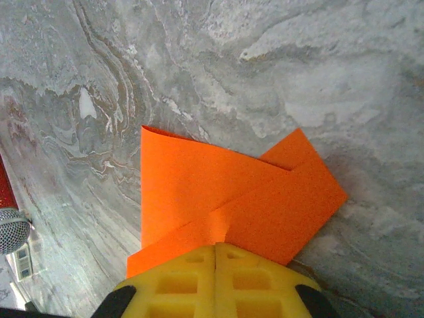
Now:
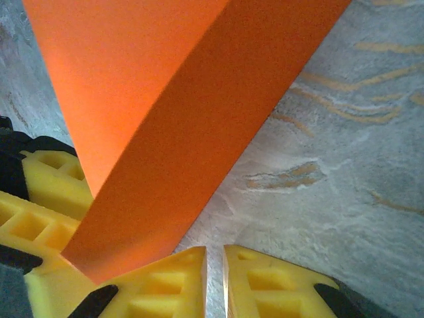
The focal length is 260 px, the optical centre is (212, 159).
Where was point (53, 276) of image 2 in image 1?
out of view
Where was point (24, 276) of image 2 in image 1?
out of view
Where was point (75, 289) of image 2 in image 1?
out of view
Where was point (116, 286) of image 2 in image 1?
on the gripper
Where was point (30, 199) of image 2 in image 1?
out of view
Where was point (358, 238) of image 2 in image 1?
out of view
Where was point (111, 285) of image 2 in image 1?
on the gripper
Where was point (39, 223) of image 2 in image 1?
out of view
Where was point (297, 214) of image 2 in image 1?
out of view
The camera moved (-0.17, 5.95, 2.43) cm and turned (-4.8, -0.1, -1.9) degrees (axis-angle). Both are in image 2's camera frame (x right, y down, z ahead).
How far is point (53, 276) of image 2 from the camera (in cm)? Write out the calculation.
Match in image 1: out of view, so can't triangulate
Estimated depth ≈ 7.8 cm
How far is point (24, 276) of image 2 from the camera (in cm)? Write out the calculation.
Match in image 1: out of view, so can't triangulate
Estimated depth ≈ 7.6 cm
